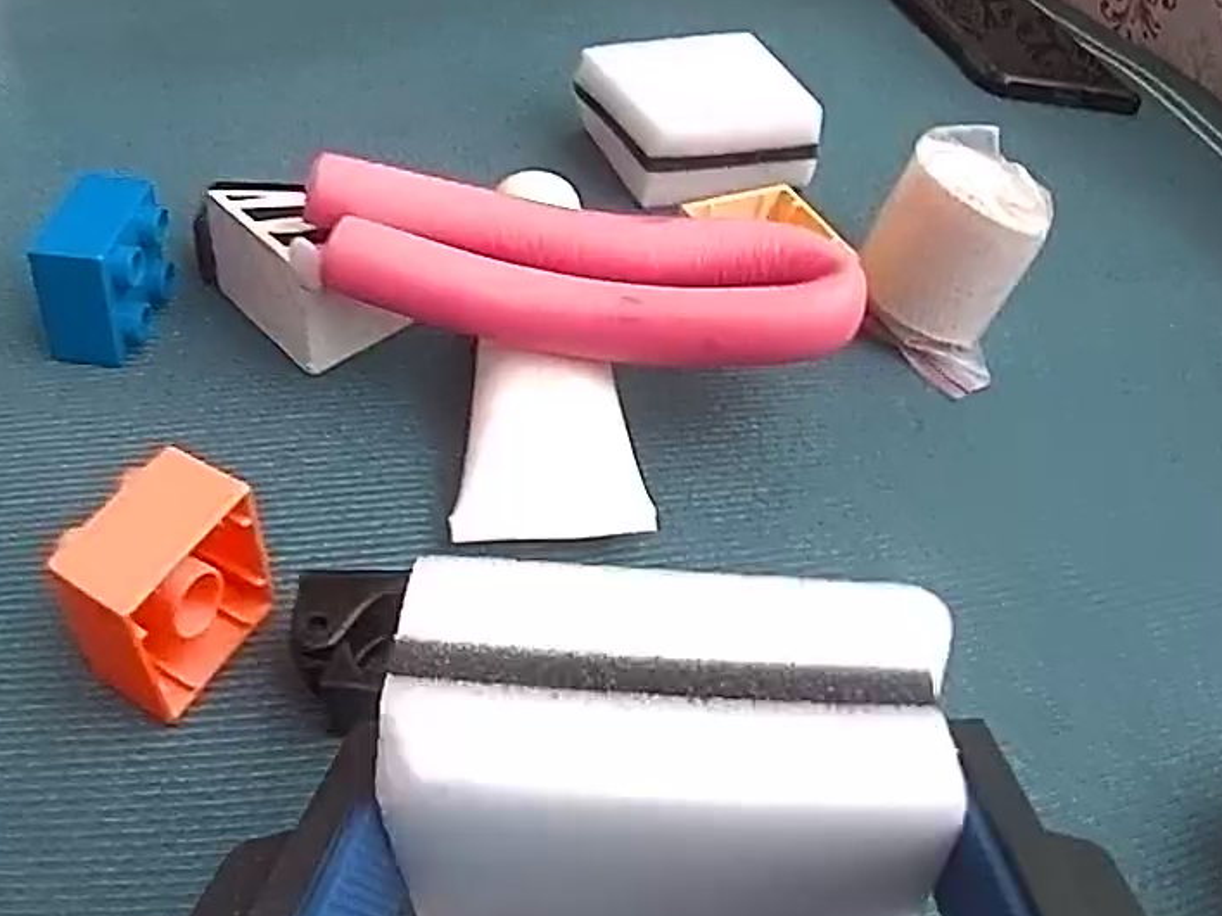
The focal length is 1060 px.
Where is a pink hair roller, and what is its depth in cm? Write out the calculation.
Location: (576, 284)
Edges: (327, 235), (861, 321)
Apparent span = √((861 - 327)² + (321 - 235)²) = 541 px
True span ≈ 10.5 cm
Distance = focal length × true span / apparent span = 1060 × 10.5 / 541 = 20.6 cm
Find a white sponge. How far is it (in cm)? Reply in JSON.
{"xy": [614, 759], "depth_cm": 9.5}
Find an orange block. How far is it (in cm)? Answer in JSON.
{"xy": [163, 581], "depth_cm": 14.4}
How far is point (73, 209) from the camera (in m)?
0.202
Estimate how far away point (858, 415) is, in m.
0.237
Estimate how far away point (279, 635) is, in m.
0.176
